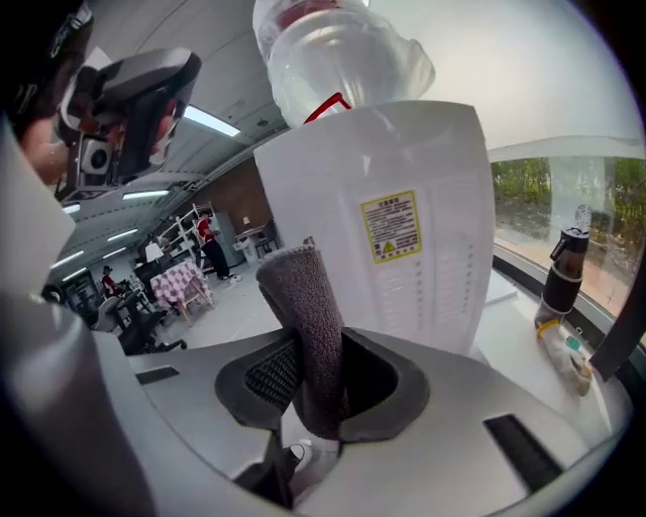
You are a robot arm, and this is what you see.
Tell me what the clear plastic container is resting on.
The clear plastic container is on top of the white machine with the warning label.
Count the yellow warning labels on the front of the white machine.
There is one yellow warning label on the white machine.
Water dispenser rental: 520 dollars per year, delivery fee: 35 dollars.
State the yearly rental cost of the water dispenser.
520 dollars per year.
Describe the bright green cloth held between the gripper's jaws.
The cloth is greyish-purple, not bright green.
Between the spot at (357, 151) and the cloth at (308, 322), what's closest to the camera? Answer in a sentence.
The cloth at (308, 322) is closer to the camera.
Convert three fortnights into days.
Three fortnights are 42 days.
